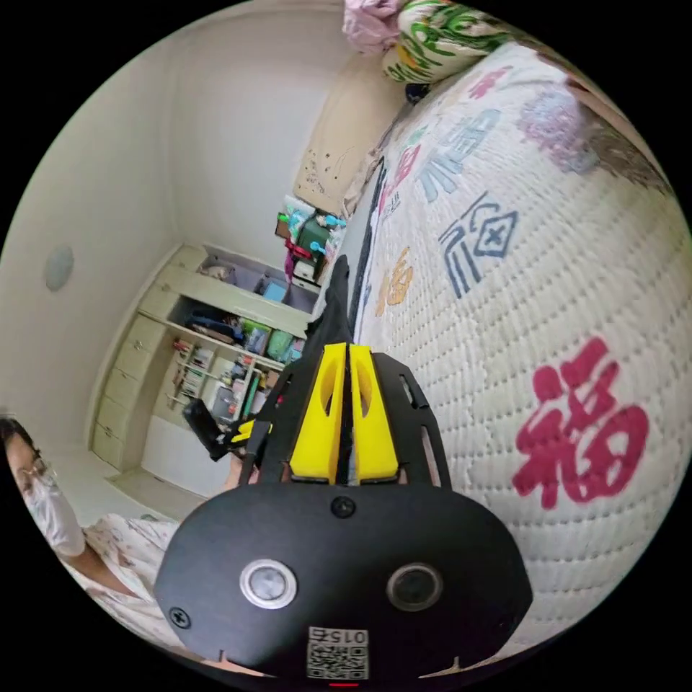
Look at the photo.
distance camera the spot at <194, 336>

9 ft.

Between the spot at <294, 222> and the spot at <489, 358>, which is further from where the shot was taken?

The spot at <294, 222>.

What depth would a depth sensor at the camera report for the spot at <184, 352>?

10 ft.

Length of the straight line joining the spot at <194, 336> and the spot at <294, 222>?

8 ft.

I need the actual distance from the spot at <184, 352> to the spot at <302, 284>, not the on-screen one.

8 ft.

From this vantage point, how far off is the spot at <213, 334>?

10 ft.

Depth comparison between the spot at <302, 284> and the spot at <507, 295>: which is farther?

The spot at <302, 284>.

